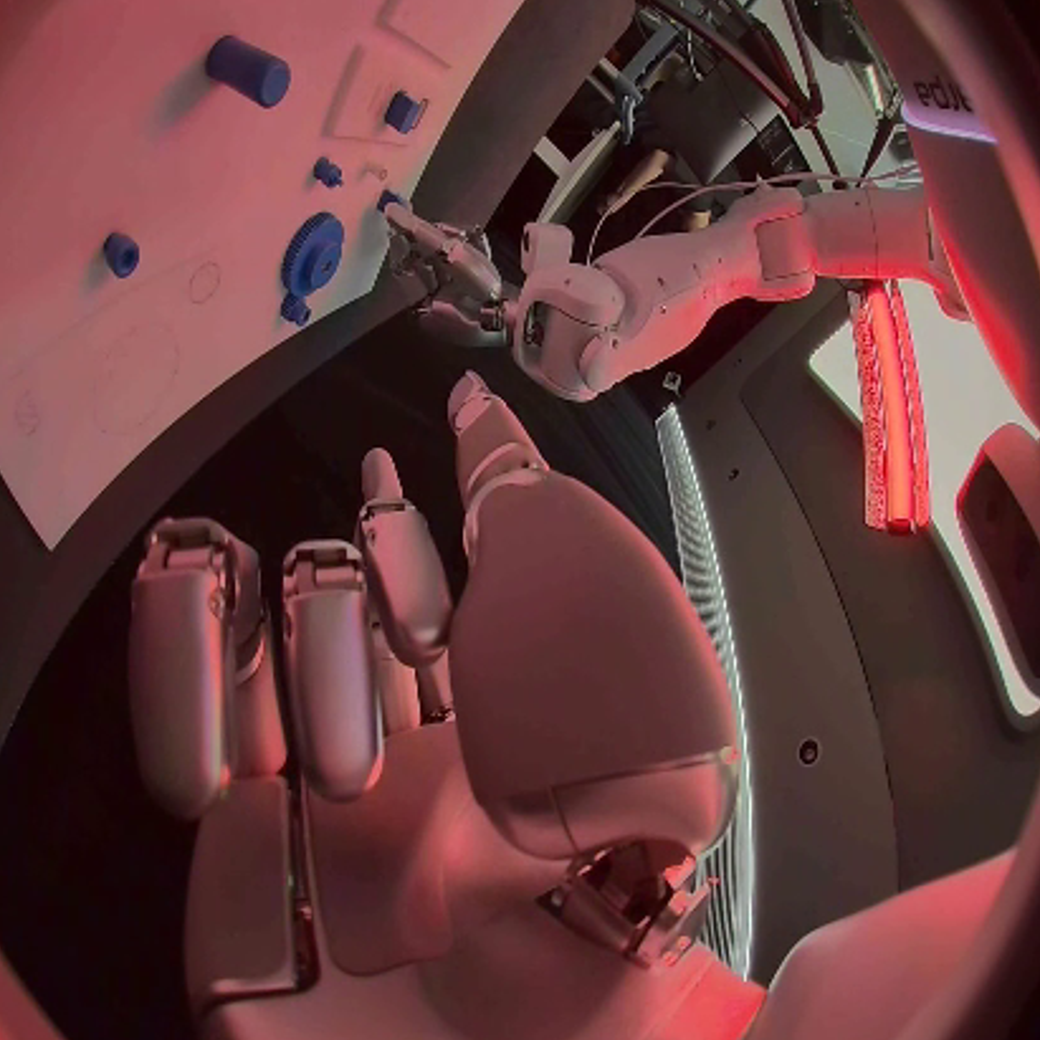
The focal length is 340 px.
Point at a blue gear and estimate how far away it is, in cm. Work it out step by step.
Location: (312, 256)
Edges: (294, 294), (333, 215)
Size in pixels = √((333 − 294)² + (294 − 215)²) = 88 px
True size ≈ 6.0 cm
Depth = focal length × true size / size in pixels = 340 × 6.0 / 88 = 23.2 cm
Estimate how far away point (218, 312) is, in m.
0.182
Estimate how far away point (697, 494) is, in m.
2.073
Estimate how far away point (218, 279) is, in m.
0.163
